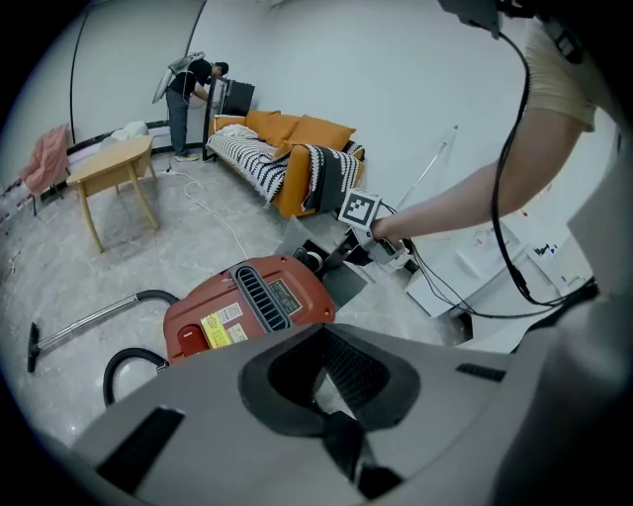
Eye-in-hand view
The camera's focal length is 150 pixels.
range to the point at (458, 251) - 659 millimeters
the orange sofa seen at (298, 148) → the point at (388, 157) length - 742 millimeters
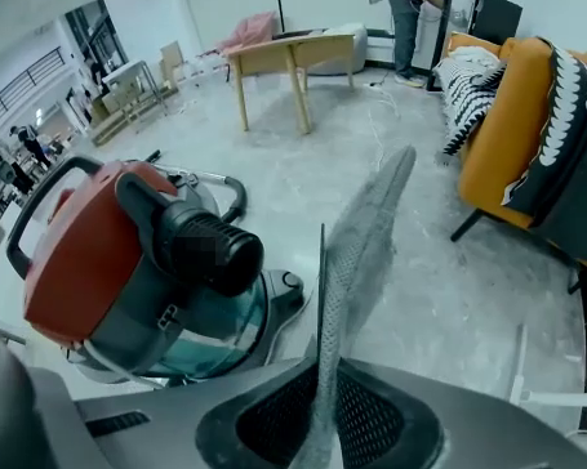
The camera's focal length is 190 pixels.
range to the point at (342, 170) - 762 millimeters
the point at (487, 155) → the point at (342, 170) length - 521 millimeters
